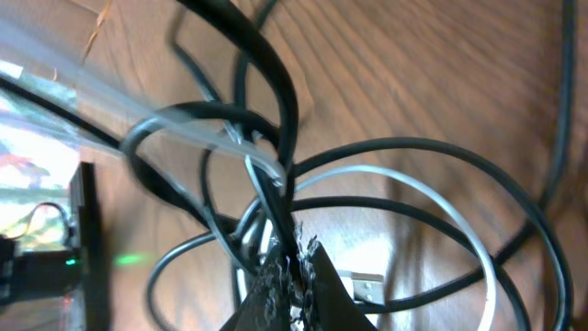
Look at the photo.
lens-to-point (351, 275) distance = 17.9 centimeters
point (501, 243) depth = 13.5 centimeters
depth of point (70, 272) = 39.9 centimeters
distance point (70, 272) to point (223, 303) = 28.7 centimeters
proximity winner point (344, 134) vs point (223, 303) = point (344, 134)
